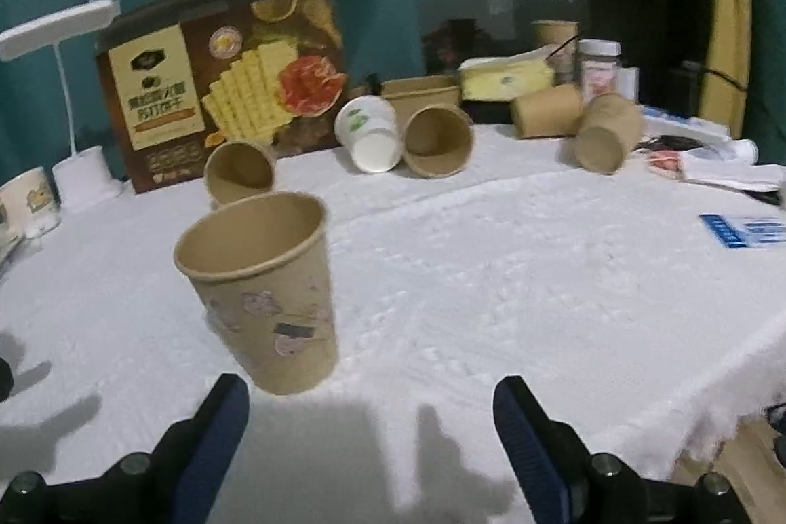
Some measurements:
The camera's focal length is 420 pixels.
Pushing the white cup at <367, 130> over toward the brown cup at <247, 237>: left or right, camera view?
left
If the camera's view of one object were obstructed by the other after lining them up, which would be getting obstructed, the white cup at <367, 130> or the brown cup at <247, 237>?
the white cup
To swap the places of the white desk lamp and the white cup at <367, 130>, which way in the image must the white desk lamp move, right or left?
right
To set a cup at the far left of the pair in the image, next to which object should it go, the brown cup at <247, 237> or the white desk lamp?
the white desk lamp
A scanner reads this picture one horizontal line at a time, beginning with the top line. Which of the white cup at <367, 130> or the brown cup at <247, 237> does it reach first?
the white cup
In 'the white desk lamp is ___ the camera than the brown cup at <247, 237>', which phrase, closer to or farther from, would make the sentence right?
farther from
